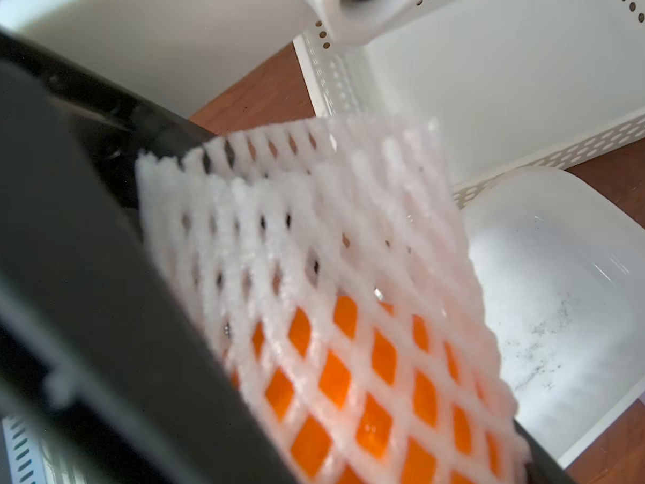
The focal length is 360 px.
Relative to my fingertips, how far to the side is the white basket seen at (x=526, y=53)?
Roughly 0.184 meters right for the white basket seen at (x=526, y=53).
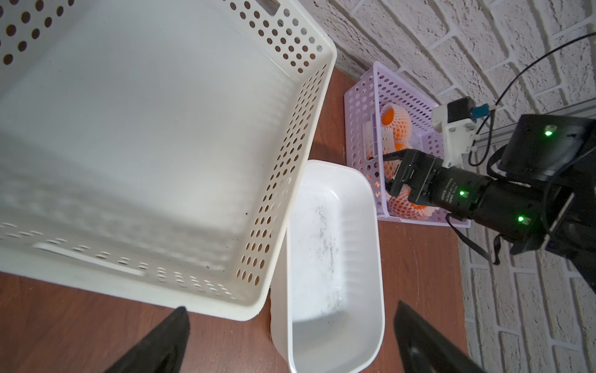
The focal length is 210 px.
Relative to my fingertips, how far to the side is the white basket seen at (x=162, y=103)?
Roughly 0.151 meters left for the white basket seen at (x=162, y=103).
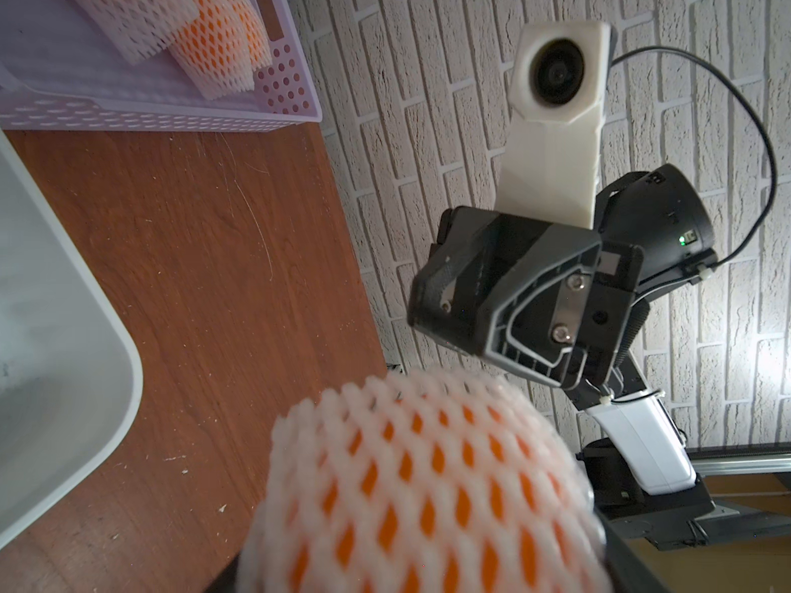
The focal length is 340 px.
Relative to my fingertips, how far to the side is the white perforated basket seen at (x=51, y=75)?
Roughly 0.268 meters left for the white perforated basket seen at (x=51, y=75).
